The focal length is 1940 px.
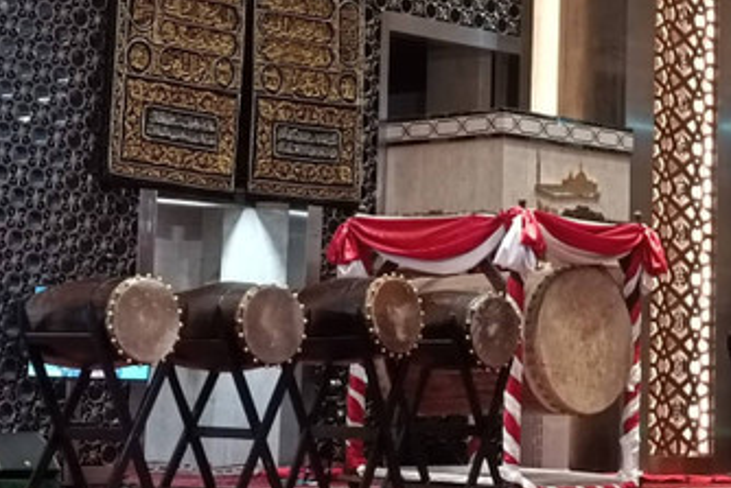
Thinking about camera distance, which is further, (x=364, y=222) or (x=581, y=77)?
(x=581, y=77)

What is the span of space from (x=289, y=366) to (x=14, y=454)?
2.35 meters

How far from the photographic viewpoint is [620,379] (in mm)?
9932

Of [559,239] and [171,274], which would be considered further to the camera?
[171,274]

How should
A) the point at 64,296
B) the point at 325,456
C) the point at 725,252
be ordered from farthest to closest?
1. the point at 725,252
2. the point at 325,456
3. the point at 64,296

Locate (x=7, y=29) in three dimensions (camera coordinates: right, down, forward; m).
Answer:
(-1.84, -1.11, 10.05)

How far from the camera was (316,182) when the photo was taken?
11.3m

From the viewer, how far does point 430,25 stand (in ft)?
39.5

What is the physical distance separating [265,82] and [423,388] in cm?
263

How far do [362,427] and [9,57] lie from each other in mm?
3103

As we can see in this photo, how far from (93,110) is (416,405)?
2.65m

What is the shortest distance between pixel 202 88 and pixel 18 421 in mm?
2110

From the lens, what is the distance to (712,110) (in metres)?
13.5

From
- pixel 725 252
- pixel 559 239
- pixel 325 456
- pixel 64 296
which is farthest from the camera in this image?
pixel 725 252

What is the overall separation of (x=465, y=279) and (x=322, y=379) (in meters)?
1.65

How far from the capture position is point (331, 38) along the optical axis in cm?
1138

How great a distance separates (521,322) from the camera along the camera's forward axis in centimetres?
892

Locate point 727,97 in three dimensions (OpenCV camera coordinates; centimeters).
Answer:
(253, -102, 1346)

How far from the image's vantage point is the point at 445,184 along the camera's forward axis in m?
11.4

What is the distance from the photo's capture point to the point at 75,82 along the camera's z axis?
10303mm

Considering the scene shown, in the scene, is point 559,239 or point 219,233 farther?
point 219,233

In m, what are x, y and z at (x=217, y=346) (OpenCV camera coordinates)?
(-0.58, 0.40, 7.67)

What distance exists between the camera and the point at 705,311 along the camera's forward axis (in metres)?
13.3
